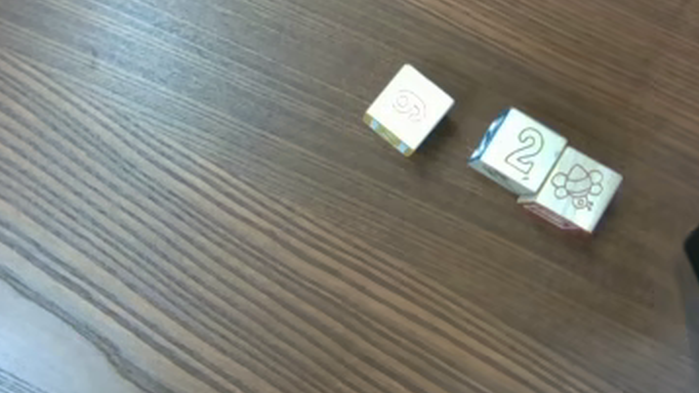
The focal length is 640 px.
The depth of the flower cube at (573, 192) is 0.303 meters.
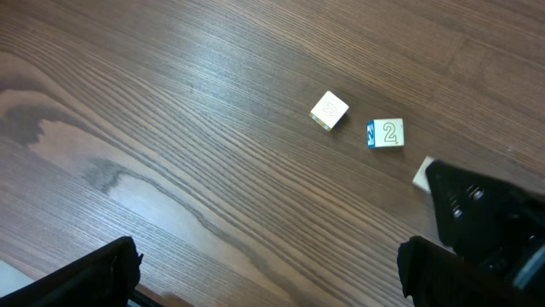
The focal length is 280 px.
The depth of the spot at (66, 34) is 0.353 meters.
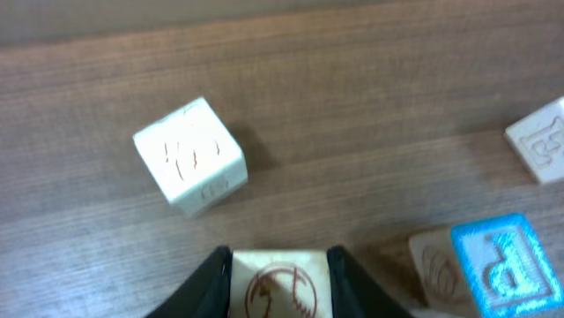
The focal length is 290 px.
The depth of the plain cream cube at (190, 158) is 0.105 meters.
